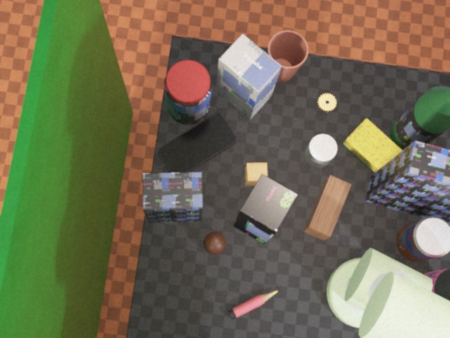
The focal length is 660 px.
[request] Is the separation between the phone at (197, 144) and the camera under 2 m? Write 1 for yes and 0 for no.
[reply] 1
[request] Where along the depth axis is the ball at (214, 243), counting from the camera? Roughly is fine.
[reply] I'd say 1.2 m.
[request] i need the depth for the point at (285, 308)
Roughly is fine.
[reply] That's 1.2 m.
[request] Could you work out the distance between the phone at (197, 144) and the ball at (214, 243)? Roughly is fine.
[reply] Roughly 0.2 m in a straight line.
[request] Would you say the gear at (325, 105) lies more than 0.59 m from where the camera is? Write 1 for yes and 0 for no.
[reply] 1
[request] what's the real distance the can at (424, 239) to the gear at (325, 105)
Roughly is fine.
[reply] 0.3 m
[request] What's the camera's distance to the can at (424, 239)? Roughly is fine.
[reply] I'd estimate 1.2 m.
[request] How far back from the lens is the point at (294, 44)? Roughly is fine.
[reply] Maybe 1.3 m.
